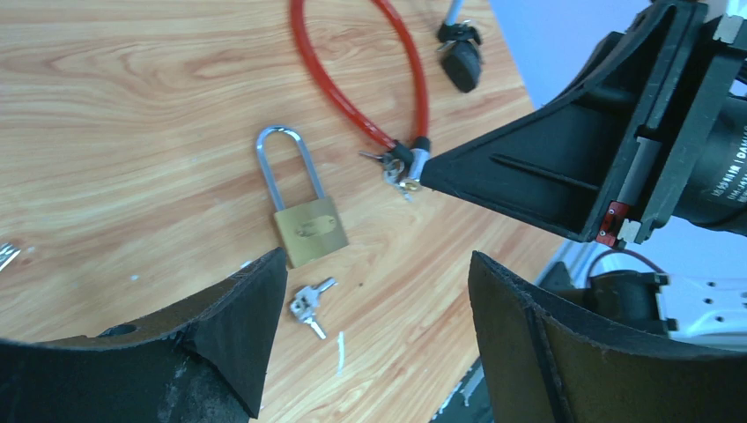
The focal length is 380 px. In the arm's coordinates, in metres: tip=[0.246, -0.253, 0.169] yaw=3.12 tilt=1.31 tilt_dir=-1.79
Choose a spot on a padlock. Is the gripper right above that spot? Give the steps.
Padlock: at (309, 225)
Going straight down, the gripper lands at: (235, 300)
Offset right in the picture ≈ 0.045 m
Offset up in the picture ≈ 0.062 m
Picture right, in the arm's axes = (cos(yaw), sin(yaw)) = (cos(3.12), sin(3.12)) = (-1.000, 0.022)
Picture up, in the arm's axes = (-sin(yaw), cos(yaw)) = (-0.022, -1.000)
Move = offset right × picture right + offset up × picture up = 0.045 × (-1.000, 0.022) + 0.062 × (-0.022, -1.000) = (-0.046, -0.061) m
New position = tip + move = (0.246, -0.253) + (-0.046, -0.061) = (0.200, -0.314) m
Distance to move = √((-0.046)² + (-0.061)²) = 0.076 m
Lined up (within 0.02 m)? 0.076 ≥ 0.02, so no
